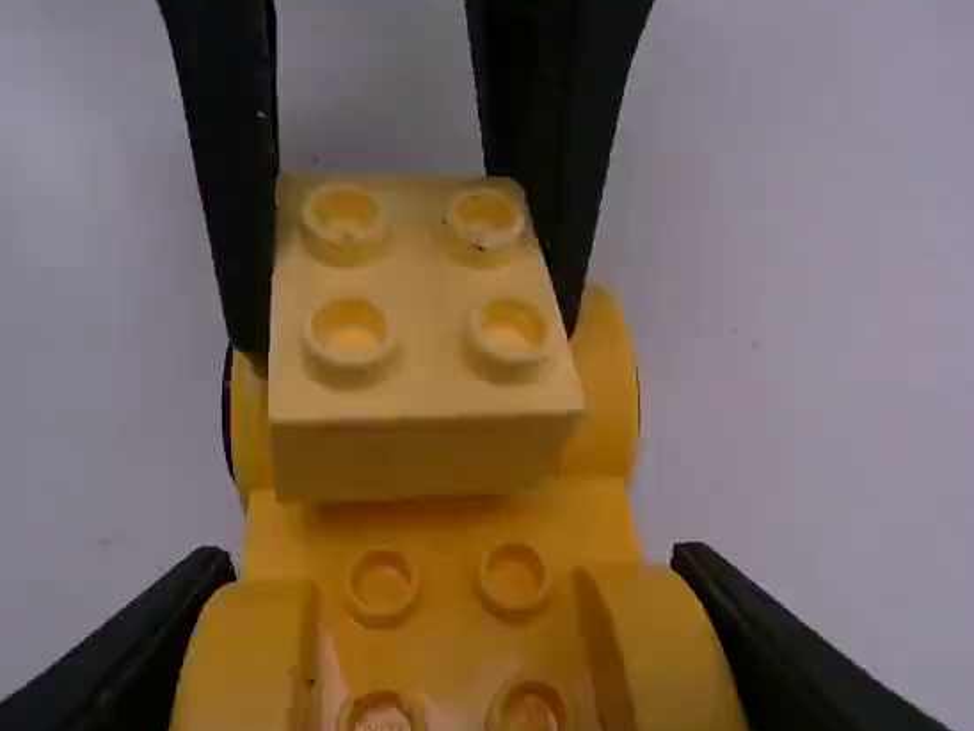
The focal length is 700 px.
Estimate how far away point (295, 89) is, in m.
0.192
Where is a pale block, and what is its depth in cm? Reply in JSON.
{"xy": [418, 324], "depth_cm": 7.8}
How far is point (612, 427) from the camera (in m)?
0.093
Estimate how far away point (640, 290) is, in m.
0.149
